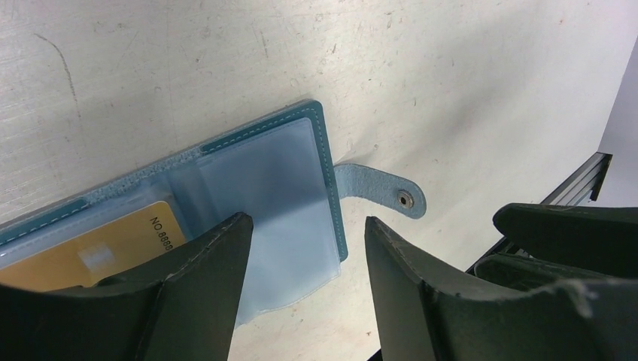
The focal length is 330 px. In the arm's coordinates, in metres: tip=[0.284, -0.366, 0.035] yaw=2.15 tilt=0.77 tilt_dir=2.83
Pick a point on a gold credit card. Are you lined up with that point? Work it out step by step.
Gold credit card: pixel (142, 235)
Going straight down, the gripper lands at: (286, 207)
Offset right in the image ≈ -0.064 m
Offset up in the image ≈ 0.011 m (as if seen from straight overhead; perspective puts the point's pixel below the landing spot)
Image right, in the arm's axes = (cos(yaw), sin(yaw)) = (cos(2.15), sin(2.15)) = (-0.547, 0.837)
Image up, in the arm's axes = (-sin(yaw), cos(yaw)) = (-0.837, -0.547)
Move = offset right × image right + offset up × image up = -0.064 × (-0.547, 0.837) + 0.011 × (-0.837, -0.547) = (0.026, -0.060) m
Goal = tip + move = (0.284, -0.366) + (0.026, -0.060) = (0.310, -0.426) m
Distance to move = √(0.026² + (-0.060)²) = 0.065 m
Lined up (within 0.02 m)? 0.065 ≥ 0.02, so no
